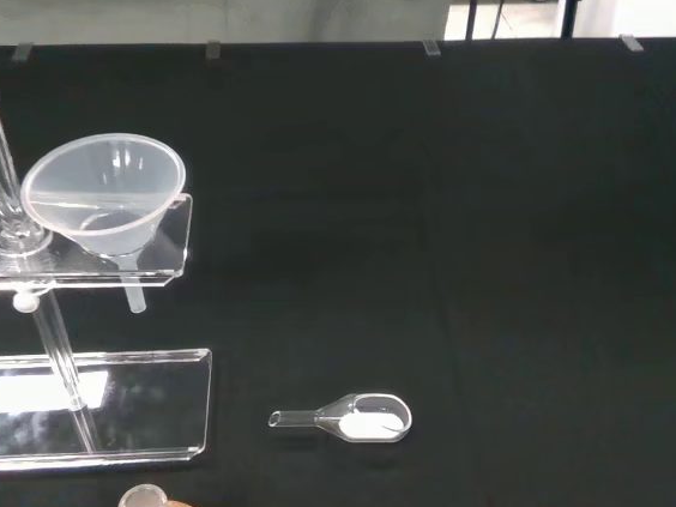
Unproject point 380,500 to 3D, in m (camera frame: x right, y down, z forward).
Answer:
(0.030, 0.173, 0.516)

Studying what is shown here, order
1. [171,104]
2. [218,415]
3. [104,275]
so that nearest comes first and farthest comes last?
[104,275] < [218,415] < [171,104]

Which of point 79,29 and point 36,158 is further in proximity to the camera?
point 79,29

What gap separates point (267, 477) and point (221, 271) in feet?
0.708

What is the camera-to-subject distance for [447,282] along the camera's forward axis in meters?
0.676

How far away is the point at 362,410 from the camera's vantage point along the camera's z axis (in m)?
0.557

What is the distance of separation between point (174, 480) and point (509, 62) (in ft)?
2.325

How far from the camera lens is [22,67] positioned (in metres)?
0.930

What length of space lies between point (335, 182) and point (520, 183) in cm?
19.9

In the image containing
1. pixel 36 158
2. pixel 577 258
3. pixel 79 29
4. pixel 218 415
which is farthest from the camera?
pixel 79 29

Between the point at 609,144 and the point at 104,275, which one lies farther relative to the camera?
the point at 609,144

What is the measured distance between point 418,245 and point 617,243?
0.195 m

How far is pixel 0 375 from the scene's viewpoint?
0.582 metres

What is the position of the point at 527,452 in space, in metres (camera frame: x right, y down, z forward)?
(0.140, 0.147, 0.549)

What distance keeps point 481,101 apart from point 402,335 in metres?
0.401

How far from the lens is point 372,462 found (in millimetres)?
538

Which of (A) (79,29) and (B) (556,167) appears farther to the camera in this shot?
(A) (79,29)

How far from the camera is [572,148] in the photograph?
84.0 cm

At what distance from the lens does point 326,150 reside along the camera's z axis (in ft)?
2.699

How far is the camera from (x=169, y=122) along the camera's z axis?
0.852 metres

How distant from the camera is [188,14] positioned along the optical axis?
4.168ft

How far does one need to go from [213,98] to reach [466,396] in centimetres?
50.1

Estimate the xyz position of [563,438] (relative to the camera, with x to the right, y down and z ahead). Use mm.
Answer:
(170, 139, 560)
